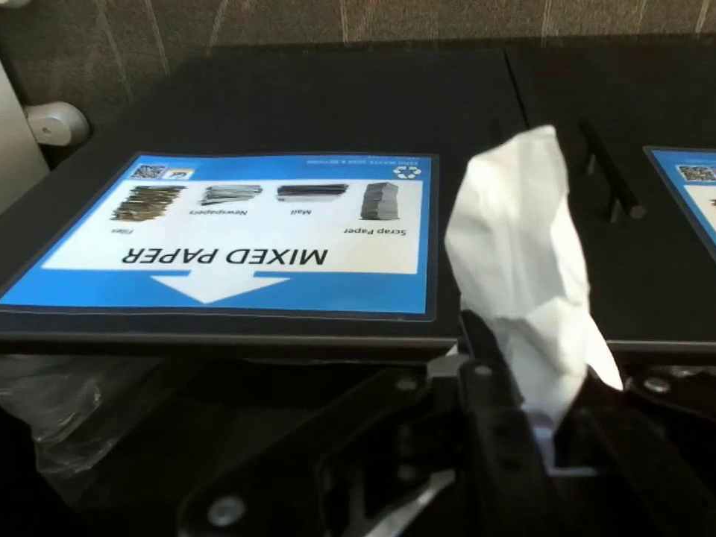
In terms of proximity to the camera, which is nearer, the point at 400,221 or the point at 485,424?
the point at 485,424

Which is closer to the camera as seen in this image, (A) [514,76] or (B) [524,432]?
(B) [524,432]

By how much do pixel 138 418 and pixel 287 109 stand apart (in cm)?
35.0

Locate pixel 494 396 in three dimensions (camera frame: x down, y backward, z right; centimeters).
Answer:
(2.7, -11.5, 2.9)

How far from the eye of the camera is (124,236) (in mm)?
417

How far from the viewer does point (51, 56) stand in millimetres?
943

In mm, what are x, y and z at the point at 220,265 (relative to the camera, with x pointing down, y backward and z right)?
(-2, -379, -93)

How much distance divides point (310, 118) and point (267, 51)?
1.236 ft

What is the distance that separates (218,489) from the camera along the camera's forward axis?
0.294 feet

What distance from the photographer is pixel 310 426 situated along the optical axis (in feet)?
0.35

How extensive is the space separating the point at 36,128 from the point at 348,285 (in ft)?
2.82

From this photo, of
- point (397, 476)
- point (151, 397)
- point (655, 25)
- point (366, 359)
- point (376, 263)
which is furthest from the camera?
point (655, 25)

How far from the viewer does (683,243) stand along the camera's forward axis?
363 millimetres

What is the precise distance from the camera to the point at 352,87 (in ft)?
2.15

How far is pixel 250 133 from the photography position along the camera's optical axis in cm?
55.7

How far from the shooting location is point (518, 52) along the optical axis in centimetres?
74.2

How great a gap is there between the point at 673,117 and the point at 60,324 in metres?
0.56

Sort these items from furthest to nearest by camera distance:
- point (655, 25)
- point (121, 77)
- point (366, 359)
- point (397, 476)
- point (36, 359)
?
point (121, 77) > point (655, 25) > point (36, 359) > point (366, 359) > point (397, 476)

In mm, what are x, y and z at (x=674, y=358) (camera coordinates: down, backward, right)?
(51, -299, 180)

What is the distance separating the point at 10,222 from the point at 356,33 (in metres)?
0.59

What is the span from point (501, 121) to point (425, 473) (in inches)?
19.27

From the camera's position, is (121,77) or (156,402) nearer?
(156,402)

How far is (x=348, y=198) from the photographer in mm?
441
